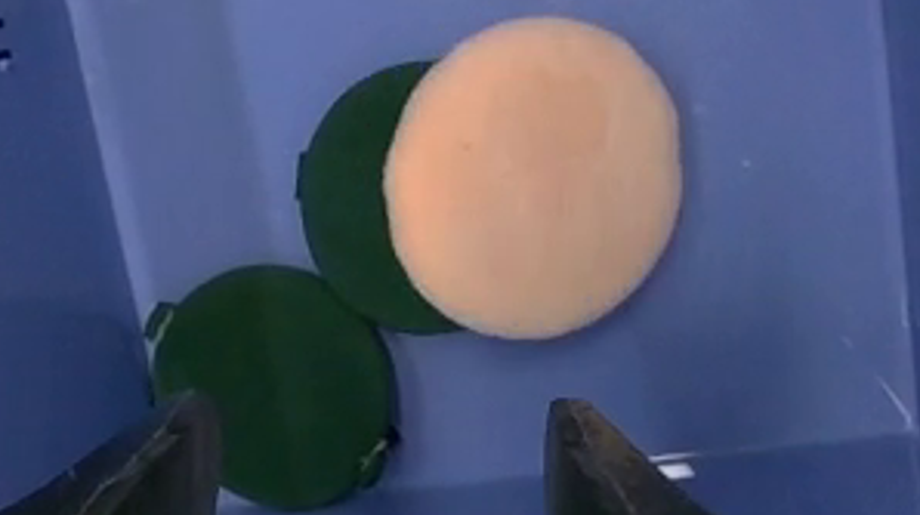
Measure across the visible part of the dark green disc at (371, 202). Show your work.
Actual span ≈ 4.9 cm
Opposite edges: (361, 81), (381, 323)
Span in the image = √((381 - 361)² + (323 - 81)²) = 243 px
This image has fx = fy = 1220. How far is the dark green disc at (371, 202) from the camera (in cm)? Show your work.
Depth = focal length × actual span / span in the image = 1220 × 4.9 / 243 = 24.6 cm
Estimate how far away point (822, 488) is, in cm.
22.9
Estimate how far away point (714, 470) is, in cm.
24.6
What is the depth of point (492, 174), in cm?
22.1
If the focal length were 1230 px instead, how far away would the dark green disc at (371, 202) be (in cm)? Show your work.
Depth = focal length × actual span / span in the image = 1230 × 4.9 / 243 = 24.8 cm
